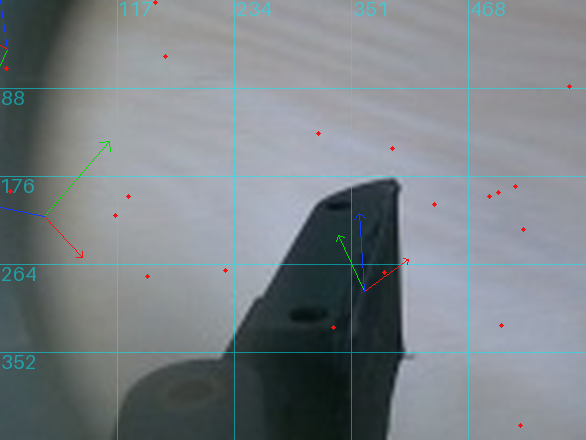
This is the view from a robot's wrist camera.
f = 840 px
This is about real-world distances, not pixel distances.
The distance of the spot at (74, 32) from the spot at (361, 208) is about 11cm.
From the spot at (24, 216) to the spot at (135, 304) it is 3cm.
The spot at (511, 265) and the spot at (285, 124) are 5cm apart.
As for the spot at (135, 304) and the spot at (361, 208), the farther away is the spot at (135, 304).
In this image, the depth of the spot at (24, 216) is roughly 17cm.
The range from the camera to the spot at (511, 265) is 14cm.
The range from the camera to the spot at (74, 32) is 19cm.
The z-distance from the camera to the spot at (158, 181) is 17cm.
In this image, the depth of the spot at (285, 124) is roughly 16cm.
